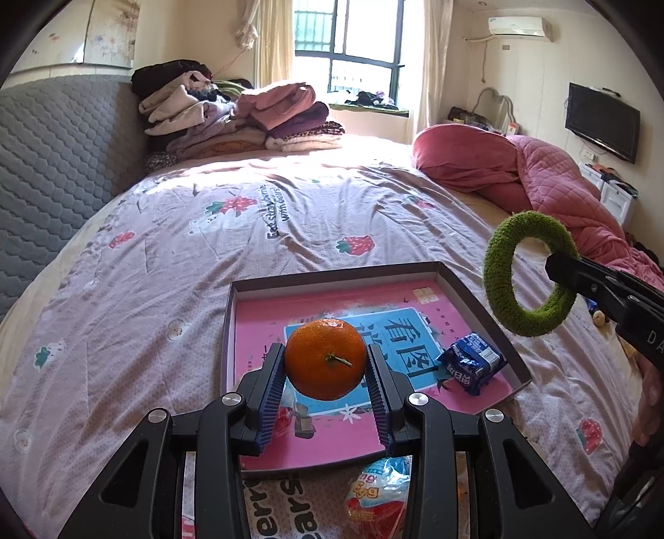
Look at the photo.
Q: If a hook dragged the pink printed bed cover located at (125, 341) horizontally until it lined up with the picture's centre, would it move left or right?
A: right
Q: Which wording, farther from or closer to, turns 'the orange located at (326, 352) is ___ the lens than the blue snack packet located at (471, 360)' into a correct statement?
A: closer to
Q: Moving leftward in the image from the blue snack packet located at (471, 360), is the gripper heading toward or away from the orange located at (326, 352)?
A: toward
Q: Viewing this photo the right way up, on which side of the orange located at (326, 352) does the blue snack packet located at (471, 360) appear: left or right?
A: right
